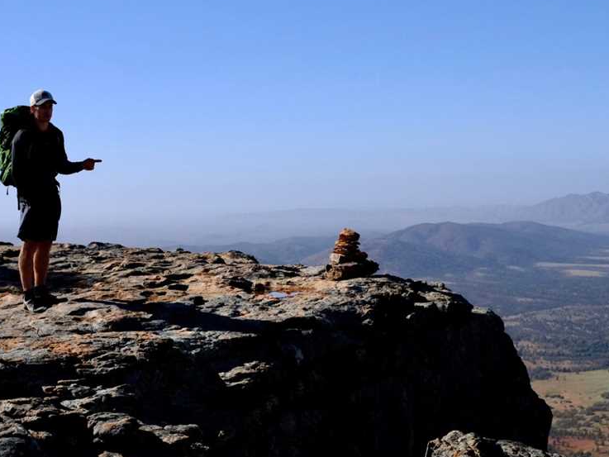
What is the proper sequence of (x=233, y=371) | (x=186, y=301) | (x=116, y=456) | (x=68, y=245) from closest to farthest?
1. (x=116, y=456)
2. (x=233, y=371)
3. (x=186, y=301)
4. (x=68, y=245)

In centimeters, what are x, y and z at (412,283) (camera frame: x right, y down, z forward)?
(333, 168, 1756)

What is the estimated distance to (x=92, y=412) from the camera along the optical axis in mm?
8571

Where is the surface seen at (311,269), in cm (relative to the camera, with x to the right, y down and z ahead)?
(21, 134, 1843)

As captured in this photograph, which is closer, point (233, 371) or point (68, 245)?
point (233, 371)

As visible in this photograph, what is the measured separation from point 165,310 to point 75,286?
13.8 ft

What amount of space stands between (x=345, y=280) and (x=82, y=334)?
7.34 meters

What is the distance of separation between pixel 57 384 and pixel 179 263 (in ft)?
33.1

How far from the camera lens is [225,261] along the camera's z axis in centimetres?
1957

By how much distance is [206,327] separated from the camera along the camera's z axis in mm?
11848

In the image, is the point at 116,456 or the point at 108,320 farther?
the point at 108,320

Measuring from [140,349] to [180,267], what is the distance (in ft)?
27.5

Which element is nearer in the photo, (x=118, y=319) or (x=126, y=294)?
(x=118, y=319)

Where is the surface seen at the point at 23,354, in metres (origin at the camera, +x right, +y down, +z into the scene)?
(-4.75, 2.13, 9.56)

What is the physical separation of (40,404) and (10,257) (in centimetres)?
1224

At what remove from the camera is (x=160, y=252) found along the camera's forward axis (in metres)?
21.8

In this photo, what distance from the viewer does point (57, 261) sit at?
19.0m

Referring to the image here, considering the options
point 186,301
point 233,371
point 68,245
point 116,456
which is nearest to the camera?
point 116,456

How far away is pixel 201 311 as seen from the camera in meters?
12.9

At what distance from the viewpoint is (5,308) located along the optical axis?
12670mm

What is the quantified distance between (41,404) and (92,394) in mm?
797

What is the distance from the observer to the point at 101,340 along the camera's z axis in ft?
34.3

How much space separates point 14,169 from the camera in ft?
39.5
